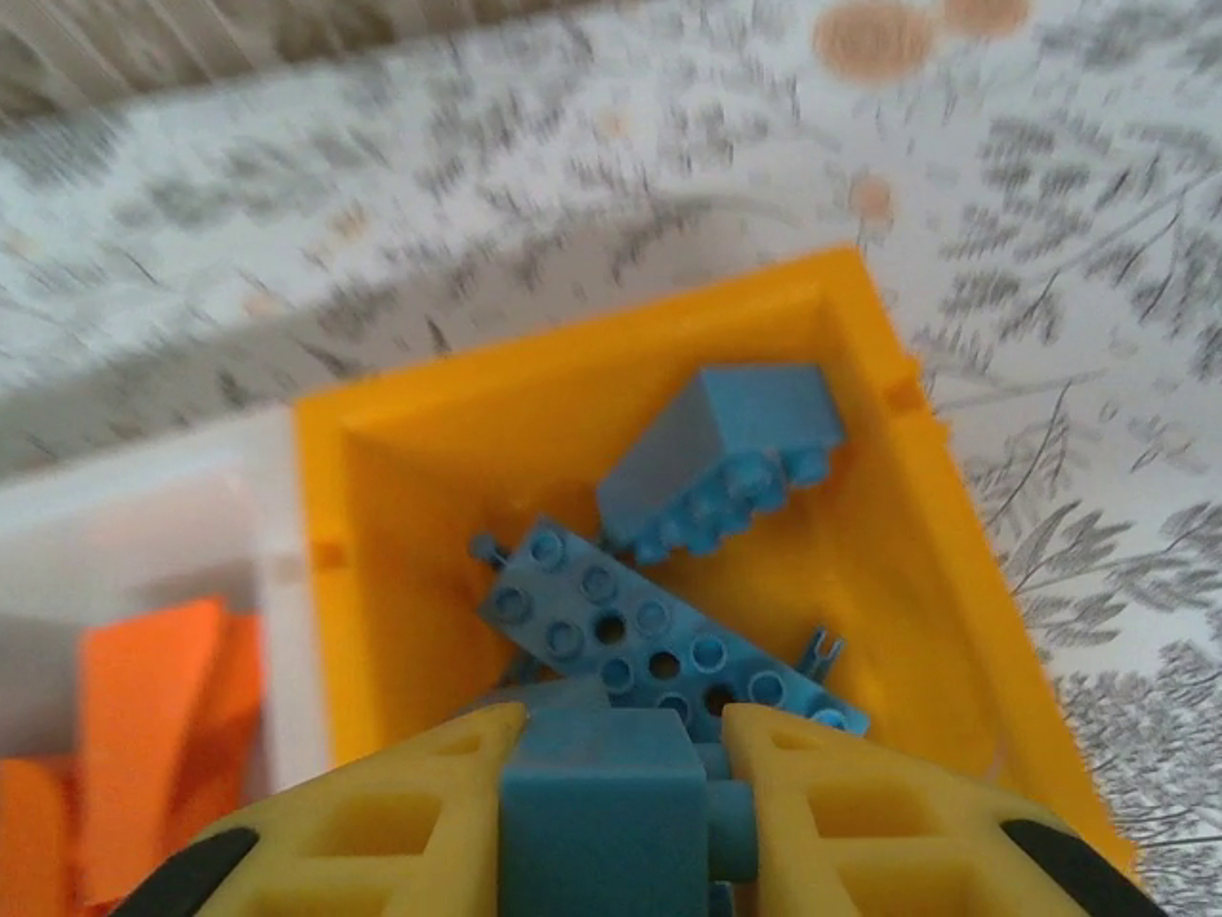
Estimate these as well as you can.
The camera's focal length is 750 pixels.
<question>If a scanner read this picture from top to bottom, which of the long blue lego near (617, 830) or the light blue lego near (745, 434) would get scanned first?</question>
<answer>The light blue lego</answer>
<question>In top-left-origin pixel coordinates, is the y of the light blue lego near (745, 434) minus the y of the long blue lego near (617, 830) negative or positive?</question>
<answer>Negative</answer>
<question>In a depth map where nearer surfaces are rendered brighter, which of the light blue lego near (745, 434) or the long blue lego near (617, 830) would appear darker?</question>
<answer>The light blue lego</answer>
